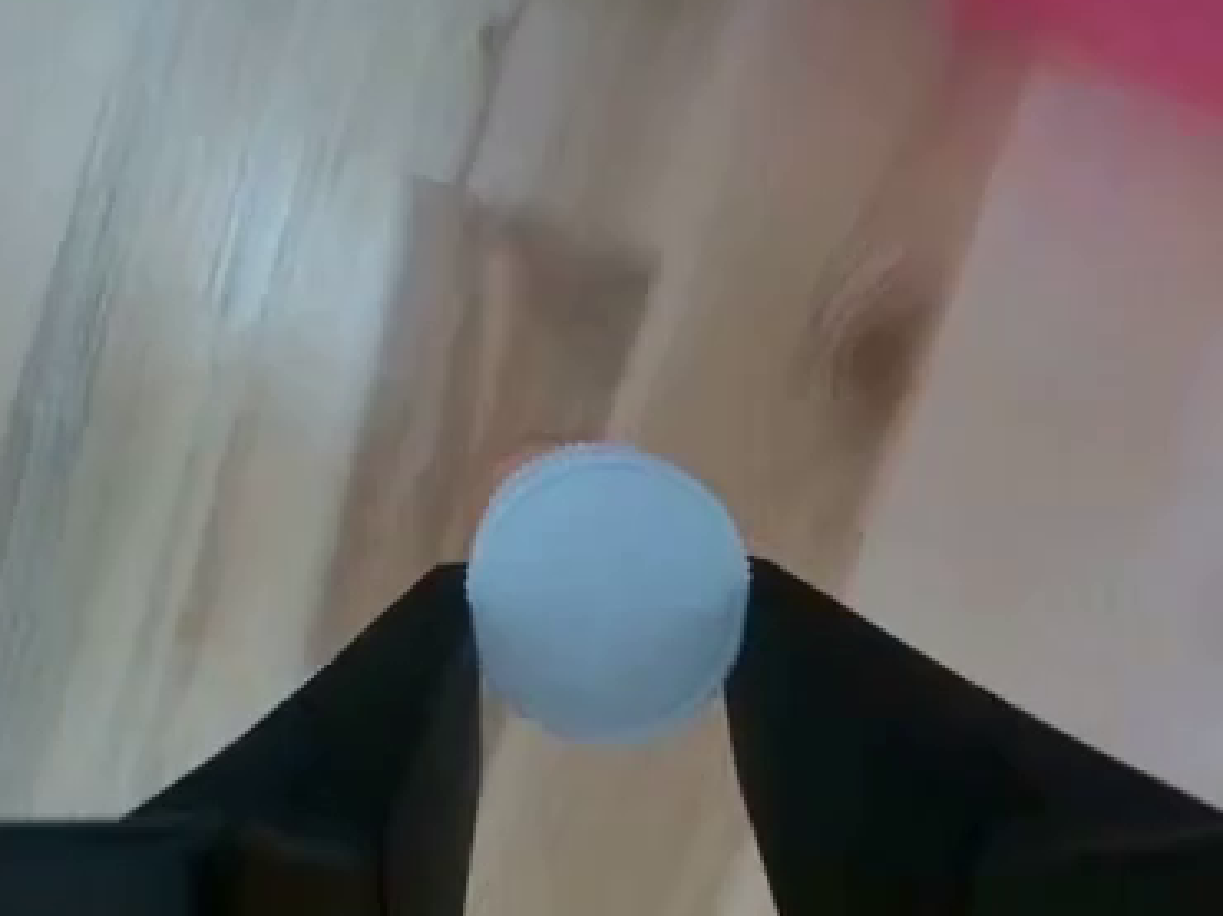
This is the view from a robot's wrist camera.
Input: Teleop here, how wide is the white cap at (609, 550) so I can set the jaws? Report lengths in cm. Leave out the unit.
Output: 2.4
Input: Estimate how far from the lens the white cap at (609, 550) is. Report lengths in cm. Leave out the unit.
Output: 9.0
